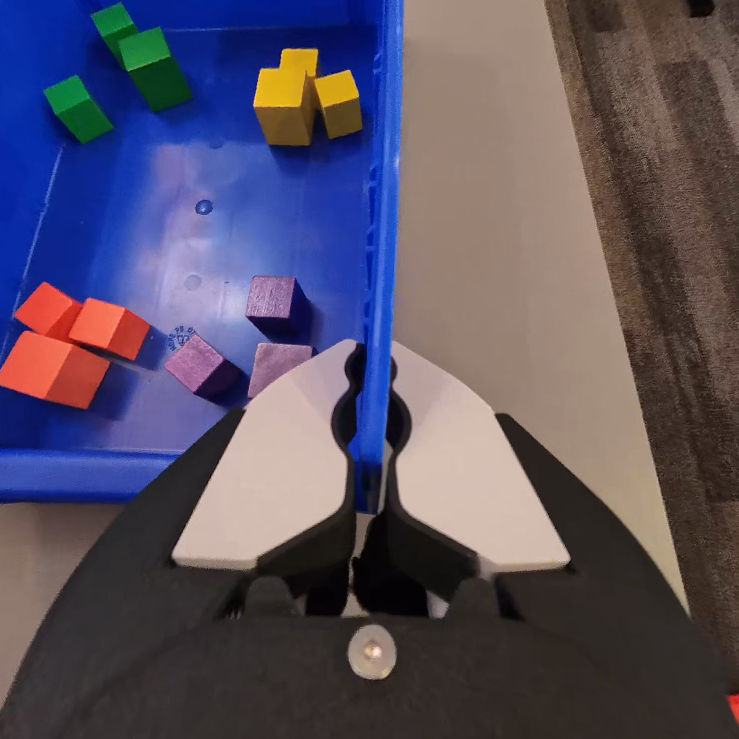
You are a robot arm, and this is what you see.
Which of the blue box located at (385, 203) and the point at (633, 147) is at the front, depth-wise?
blue box located at (385, 203)
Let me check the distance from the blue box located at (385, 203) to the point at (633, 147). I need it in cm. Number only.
168.6
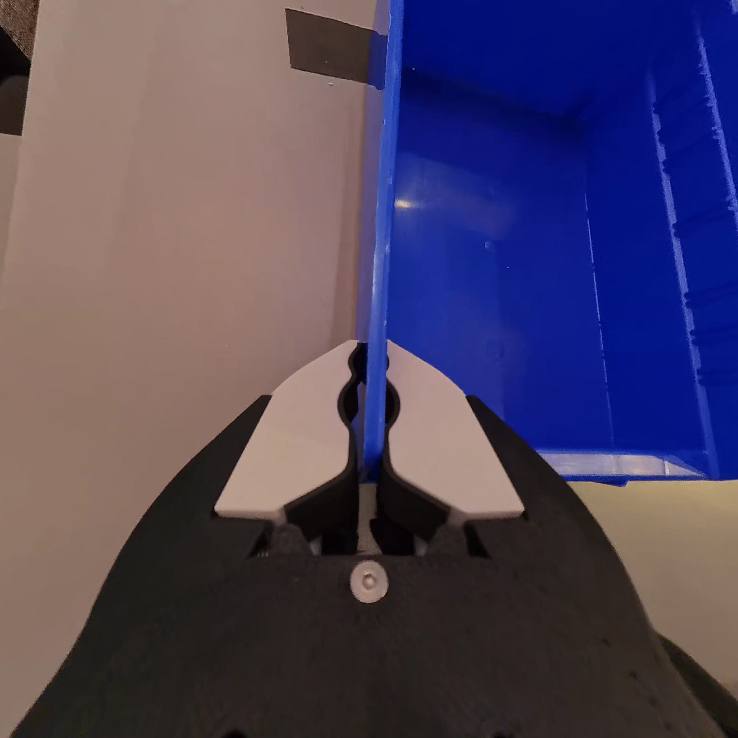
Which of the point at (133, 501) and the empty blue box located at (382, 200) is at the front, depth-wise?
empty blue box located at (382, 200)
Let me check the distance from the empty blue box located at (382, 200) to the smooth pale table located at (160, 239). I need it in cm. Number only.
14.7
